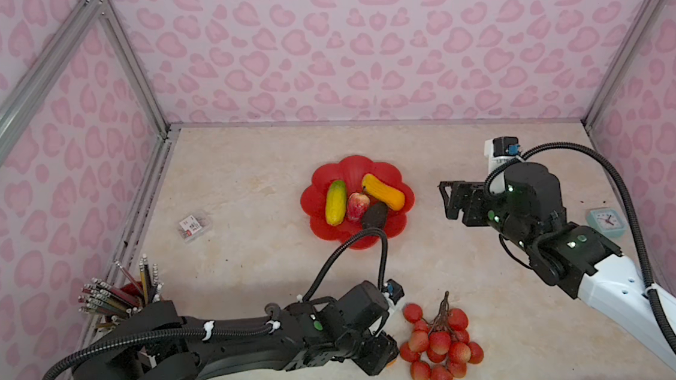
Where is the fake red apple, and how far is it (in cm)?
(356, 203), 101.6 cm
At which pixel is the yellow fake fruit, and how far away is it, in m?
(395, 199), 1.021 m
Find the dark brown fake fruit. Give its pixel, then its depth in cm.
(374, 216), 99.2 cm
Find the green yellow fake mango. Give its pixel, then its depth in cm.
(335, 199), 101.8 cm
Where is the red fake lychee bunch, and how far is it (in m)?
(439, 349), 0.796 m
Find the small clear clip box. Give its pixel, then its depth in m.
(189, 228), 0.995 m
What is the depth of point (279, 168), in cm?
114.5
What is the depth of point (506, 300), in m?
0.916
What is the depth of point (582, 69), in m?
1.142
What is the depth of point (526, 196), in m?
0.589
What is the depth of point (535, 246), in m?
0.585
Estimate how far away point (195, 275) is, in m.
0.953
